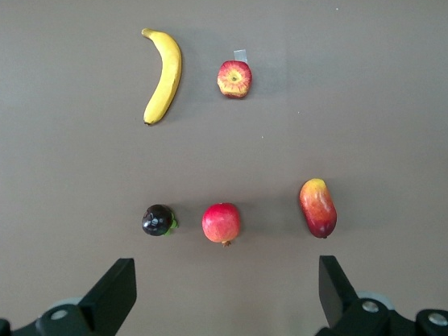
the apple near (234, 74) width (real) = 6.3 cm
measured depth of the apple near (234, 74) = 57.8 cm
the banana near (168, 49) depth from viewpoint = 60.9 cm
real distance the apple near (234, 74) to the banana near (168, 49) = 14.6 cm
